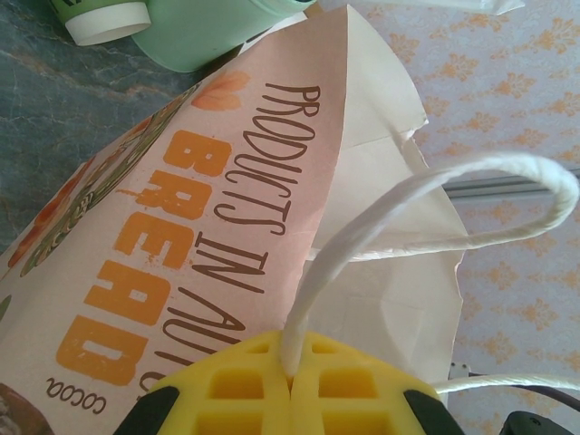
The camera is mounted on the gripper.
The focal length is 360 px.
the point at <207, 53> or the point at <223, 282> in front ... The point at <223, 282>
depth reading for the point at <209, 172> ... 11.9 centimeters
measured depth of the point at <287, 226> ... 11.2 centimeters
